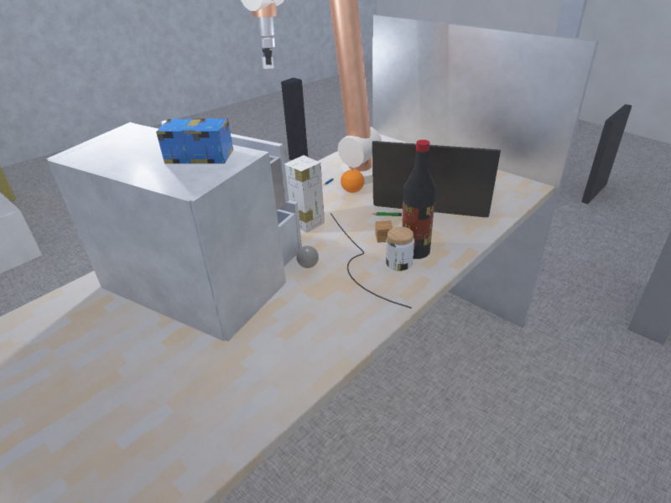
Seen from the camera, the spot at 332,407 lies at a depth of 5.2 feet.
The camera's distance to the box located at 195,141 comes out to 3.0 feet.
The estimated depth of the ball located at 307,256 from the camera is 3.9 feet.
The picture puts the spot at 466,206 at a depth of 4.5 feet.
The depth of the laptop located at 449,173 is 4.3 feet.
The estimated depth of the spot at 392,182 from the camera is 4.5 feet.
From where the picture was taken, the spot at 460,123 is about 5.3 feet away.
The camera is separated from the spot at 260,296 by 3.6 feet.
